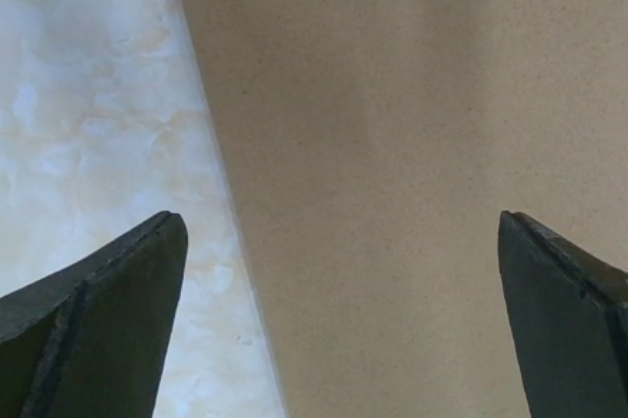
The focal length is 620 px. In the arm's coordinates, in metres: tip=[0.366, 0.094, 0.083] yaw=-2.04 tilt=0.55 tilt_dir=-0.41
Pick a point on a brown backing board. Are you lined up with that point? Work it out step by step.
Brown backing board: pixel (563, 13)
Going straight down, the gripper lands at: (346, 147)
Error right in the picture ≈ 0.066 m
Error up in the picture ≈ 0.046 m
Picture right, in the arm's axes = (cos(yaw), sin(yaw)) = (cos(-2.04), sin(-2.04)) = (-0.452, -0.892)
Picture up, in the arm's axes = (-sin(yaw), cos(yaw)) = (0.892, -0.452)
Move = error right · picture right + error up · picture up = 0.066 · (-0.452, -0.892) + 0.046 · (0.892, -0.452) = (0.011, -0.080) m
Goal = tip + move = (0.366, 0.094) + (0.011, -0.080) = (0.377, 0.014) m
Distance to move = √(0.011² + (-0.080)²) = 0.081 m
Lined up (within 0.02 m)? 0.081 ≥ 0.02, so no
